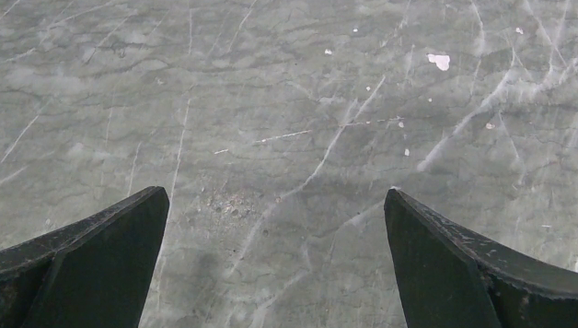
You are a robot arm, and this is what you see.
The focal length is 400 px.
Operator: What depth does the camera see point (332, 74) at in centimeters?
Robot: Estimated at 22.2 cm.
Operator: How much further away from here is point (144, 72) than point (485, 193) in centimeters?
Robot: About 4.0 cm.
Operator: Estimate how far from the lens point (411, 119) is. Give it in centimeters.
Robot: That's 20.8 cm.
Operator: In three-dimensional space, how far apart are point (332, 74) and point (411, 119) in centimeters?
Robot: I'd say 5.0 cm.
